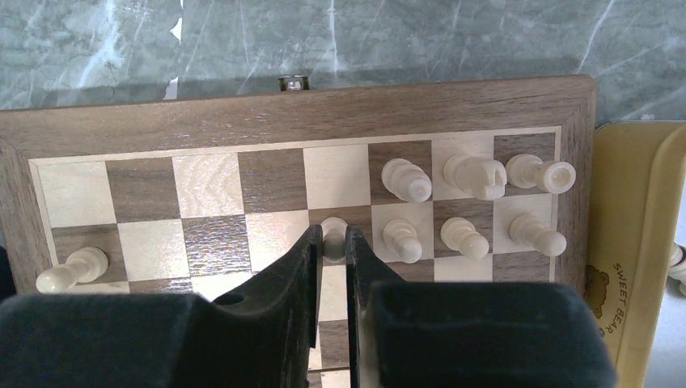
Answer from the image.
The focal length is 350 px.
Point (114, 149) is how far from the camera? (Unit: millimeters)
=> Around 161 millimeters
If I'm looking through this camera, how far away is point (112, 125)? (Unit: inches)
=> Around 6.3 inches
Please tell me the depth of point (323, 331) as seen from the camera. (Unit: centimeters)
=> Around 18.3 centimeters
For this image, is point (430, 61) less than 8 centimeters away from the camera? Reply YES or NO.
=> NO
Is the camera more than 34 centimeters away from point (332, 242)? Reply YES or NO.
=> NO
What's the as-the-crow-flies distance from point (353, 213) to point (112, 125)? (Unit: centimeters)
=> Around 11.8 centimeters
